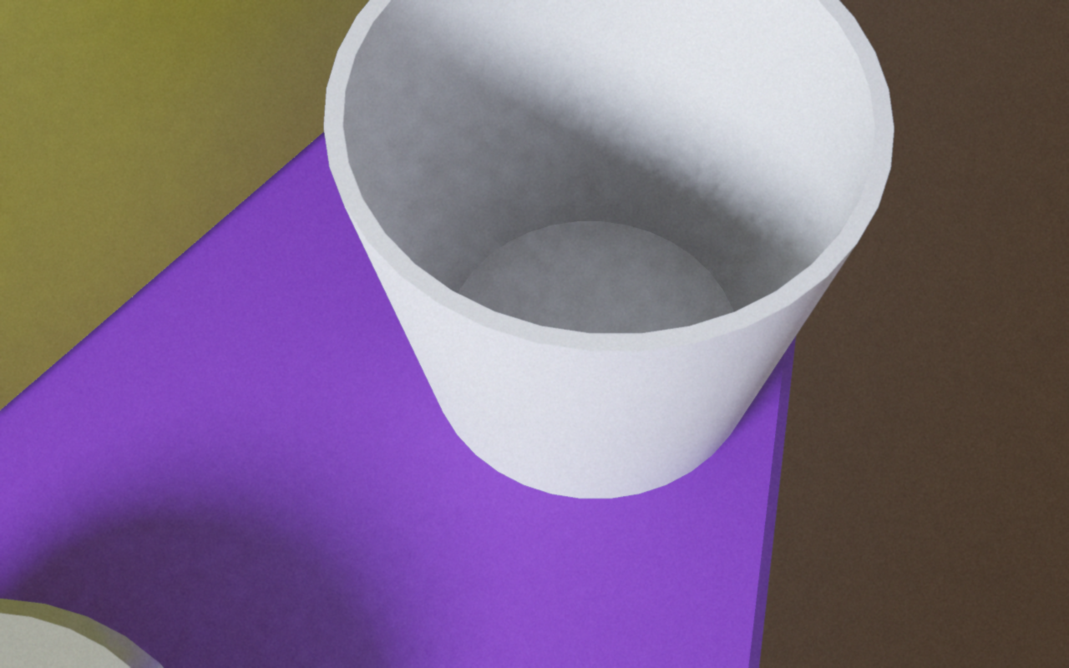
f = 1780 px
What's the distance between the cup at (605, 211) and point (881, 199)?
approx. 117.9 centimeters

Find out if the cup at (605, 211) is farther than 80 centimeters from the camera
no

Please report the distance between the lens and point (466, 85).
approx. 32.5 centimeters

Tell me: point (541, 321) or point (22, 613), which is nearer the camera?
point (22, 613)

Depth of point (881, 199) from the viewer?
approx. 150.3 centimeters

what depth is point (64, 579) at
approx. 32.5 centimeters

